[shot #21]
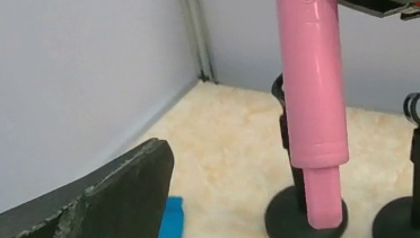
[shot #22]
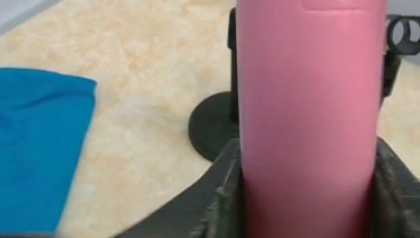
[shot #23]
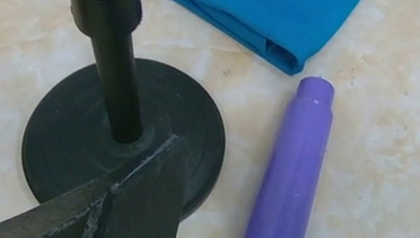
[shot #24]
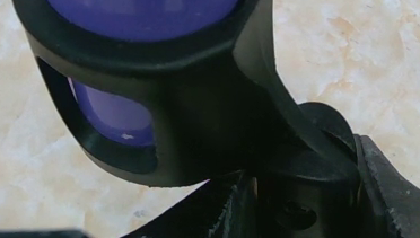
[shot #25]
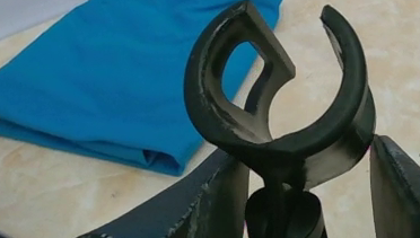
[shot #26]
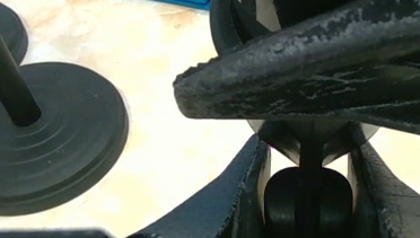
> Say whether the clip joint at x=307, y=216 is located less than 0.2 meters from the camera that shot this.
Yes
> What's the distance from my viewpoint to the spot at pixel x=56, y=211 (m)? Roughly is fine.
Approx. 0.31 meters
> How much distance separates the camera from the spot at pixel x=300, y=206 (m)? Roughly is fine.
Approx. 0.11 meters
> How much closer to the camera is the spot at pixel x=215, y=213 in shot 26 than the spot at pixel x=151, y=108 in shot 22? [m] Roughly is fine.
0.53 meters
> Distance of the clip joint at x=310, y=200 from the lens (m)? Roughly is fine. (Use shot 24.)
Approx. 0.11 meters
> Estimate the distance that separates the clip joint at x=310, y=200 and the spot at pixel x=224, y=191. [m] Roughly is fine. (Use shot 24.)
Approx. 0.02 meters
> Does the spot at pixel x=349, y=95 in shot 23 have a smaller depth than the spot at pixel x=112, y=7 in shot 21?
Yes
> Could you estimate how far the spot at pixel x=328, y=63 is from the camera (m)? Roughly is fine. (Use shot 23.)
Approx. 0.35 meters
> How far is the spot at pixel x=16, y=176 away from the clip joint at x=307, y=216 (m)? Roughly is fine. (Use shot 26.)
Approx. 0.24 meters
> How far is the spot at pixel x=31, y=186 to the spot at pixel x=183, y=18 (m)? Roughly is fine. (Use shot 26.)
Approx. 0.18 meters
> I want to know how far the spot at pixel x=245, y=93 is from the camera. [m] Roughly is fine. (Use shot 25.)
Approx. 0.42 meters
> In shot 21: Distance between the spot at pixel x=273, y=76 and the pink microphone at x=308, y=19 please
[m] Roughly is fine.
Approx. 0.75 meters
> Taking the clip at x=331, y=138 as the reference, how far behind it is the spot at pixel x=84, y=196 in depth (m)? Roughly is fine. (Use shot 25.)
Approx. 0.27 meters
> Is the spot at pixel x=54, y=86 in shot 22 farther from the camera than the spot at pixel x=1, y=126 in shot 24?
Yes
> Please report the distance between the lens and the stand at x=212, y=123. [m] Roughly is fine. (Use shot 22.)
Approx. 0.59 meters
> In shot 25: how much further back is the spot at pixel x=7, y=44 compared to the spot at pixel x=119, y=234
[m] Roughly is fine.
Approx. 0.45 meters
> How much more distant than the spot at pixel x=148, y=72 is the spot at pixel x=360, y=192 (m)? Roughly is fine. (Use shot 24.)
Approx. 0.03 meters
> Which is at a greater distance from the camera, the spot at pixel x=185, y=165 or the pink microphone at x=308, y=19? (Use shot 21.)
The spot at pixel x=185, y=165
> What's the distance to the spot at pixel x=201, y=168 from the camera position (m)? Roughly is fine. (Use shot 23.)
Approx. 0.29 meters
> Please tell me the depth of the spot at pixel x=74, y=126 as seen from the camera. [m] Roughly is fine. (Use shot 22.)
Approx. 0.58 meters
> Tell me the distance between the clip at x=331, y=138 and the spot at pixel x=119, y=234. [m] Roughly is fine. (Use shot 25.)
Approx. 0.04 meters
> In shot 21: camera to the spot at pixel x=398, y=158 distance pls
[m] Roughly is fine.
Approx. 0.71 meters
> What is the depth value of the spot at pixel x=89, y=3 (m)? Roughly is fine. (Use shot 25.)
Approx. 0.53 meters
